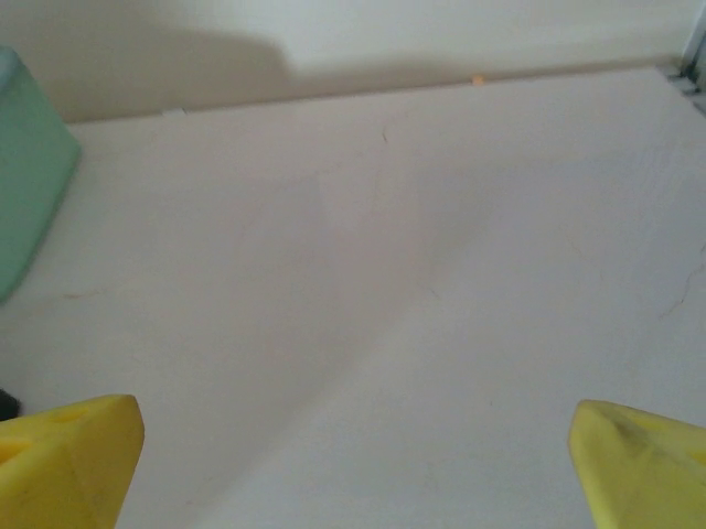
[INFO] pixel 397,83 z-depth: 0.447 m
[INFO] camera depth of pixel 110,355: 0.241 m
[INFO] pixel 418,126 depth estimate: 0.367 m
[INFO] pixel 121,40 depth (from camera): 0.423 m
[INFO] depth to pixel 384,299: 0.246 m
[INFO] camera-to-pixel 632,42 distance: 0.412 m
